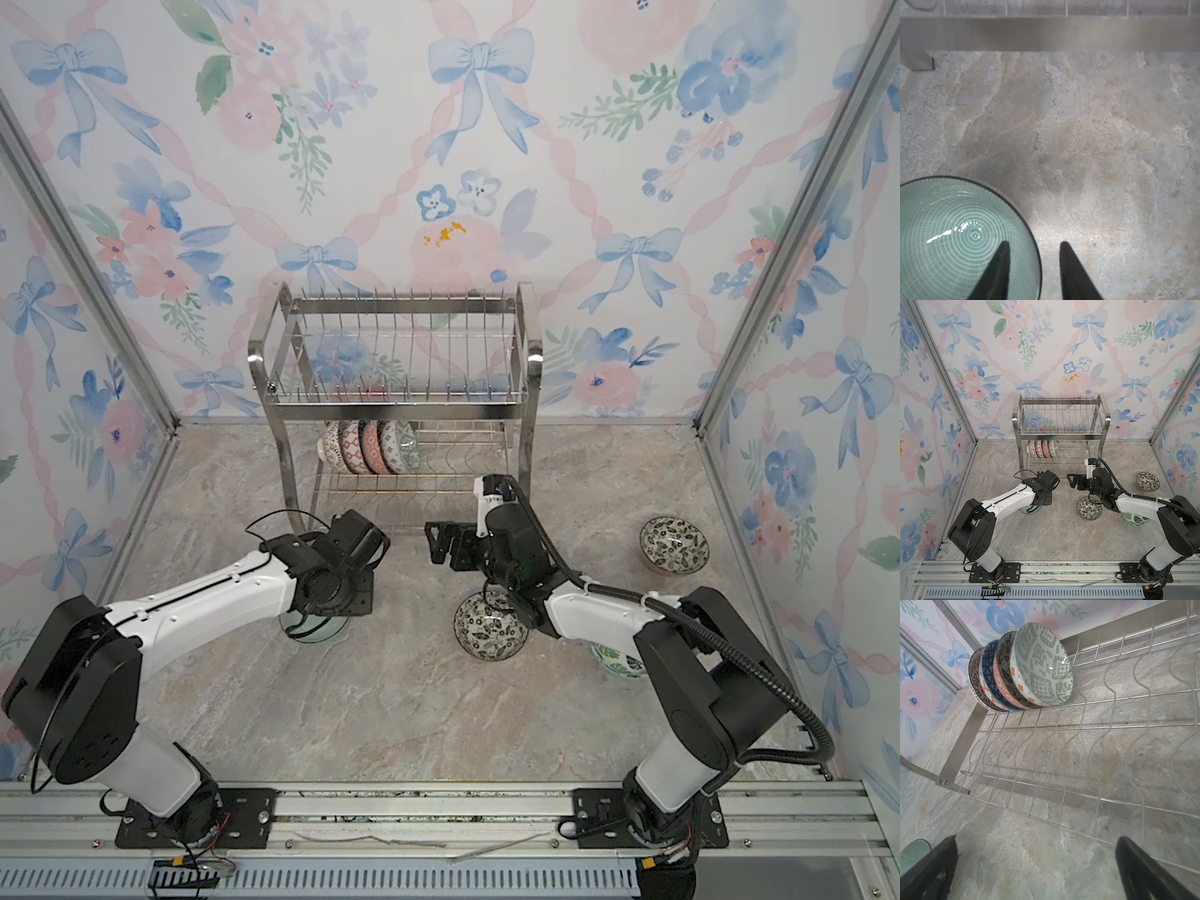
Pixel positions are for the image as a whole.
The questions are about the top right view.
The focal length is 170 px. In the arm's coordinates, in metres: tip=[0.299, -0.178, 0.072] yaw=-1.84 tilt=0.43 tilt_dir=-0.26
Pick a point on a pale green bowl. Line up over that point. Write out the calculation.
Pale green bowl: at (940, 241)
Going straight down, the gripper lands at: (1035, 210)
Gap right in the picture ≈ -0.081 m
Gap up in the picture ≈ -0.021 m
Picture right, in the arm's axes = (cos(yaw), sin(yaw)) = (cos(-1.84), sin(-1.84)) = (-0.266, -0.964)
Picture up, in the arm's axes = (-sin(yaw), cos(yaw)) = (0.964, -0.266)
Move = gap right * picture right + gap up * picture up = -0.081 * (-0.266, -0.964) + (-0.021) * (0.964, -0.266) = (0.001, 0.084) m
Goal = tip + move = (0.299, -0.178) + (0.001, 0.084) = (0.300, -0.094) m
Distance to move = sqrt(0.001^2 + 0.084^2) = 0.084 m
Lined up to begin with (within 0.02 m)? 0.084 >= 0.02, so no
